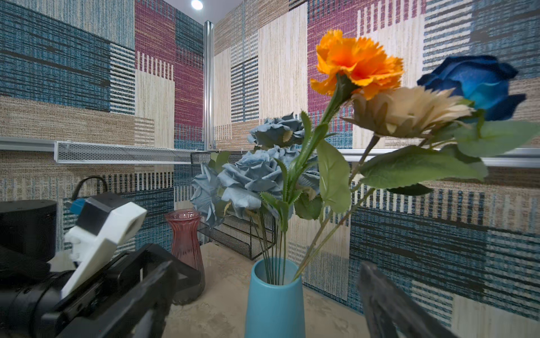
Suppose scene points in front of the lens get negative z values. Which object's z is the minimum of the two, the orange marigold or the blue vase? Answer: the blue vase
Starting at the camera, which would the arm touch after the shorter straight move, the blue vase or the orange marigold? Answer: the orange marigold
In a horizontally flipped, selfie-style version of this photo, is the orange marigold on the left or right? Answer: left
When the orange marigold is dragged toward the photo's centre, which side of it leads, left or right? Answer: left
